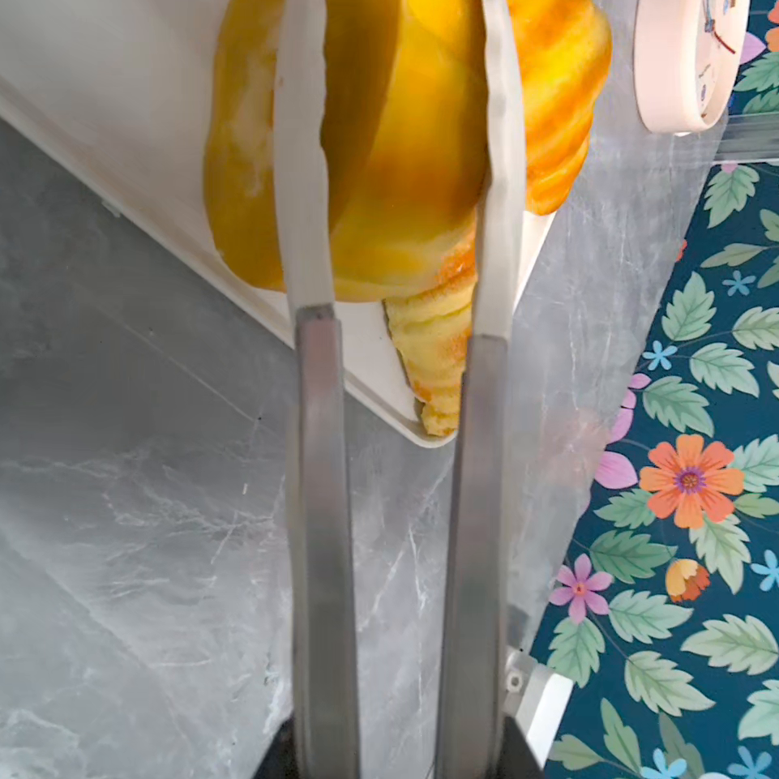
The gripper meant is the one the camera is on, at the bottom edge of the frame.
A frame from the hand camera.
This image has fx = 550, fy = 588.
For the next grasp on the white tray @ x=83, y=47, shift left or shift right? -> Left.
by how far is the white tray above or below the gripper axis in the wrist cam image
I need it in cm. -> Up 10.7 cm.
Project the fingertip-to-white tray vector onto the approach axis: how long is it in cm? -> Approx. 10.2 cm.
